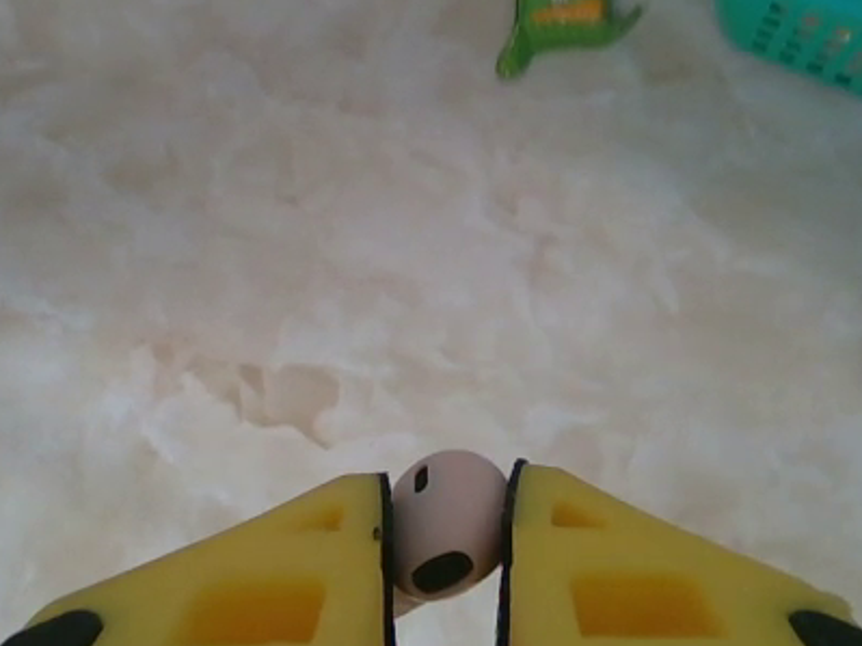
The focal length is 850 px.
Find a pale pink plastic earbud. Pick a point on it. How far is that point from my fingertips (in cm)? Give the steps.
Where the fingertips would meet: at (449, 520), depth: about 9.3 cm
Pale pink plastic earbud: at (450, 498), depth: about 8.6 cm
Ahead = object depth - fingertip depth = 8.6 - 9.3 = -0.7 cm
Right of the fingertips: about 0.0 cm
Down from the fingertips: about -0.5 cm
Straight-line distance = sqrt(ahead^2 + right^2 + down^2) = sqrt((-0.7)^2 + 0.0^2 + (-0.5)^2) = 0.9 cm
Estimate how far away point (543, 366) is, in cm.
30.8
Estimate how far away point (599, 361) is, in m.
0.31
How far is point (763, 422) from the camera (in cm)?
29.4
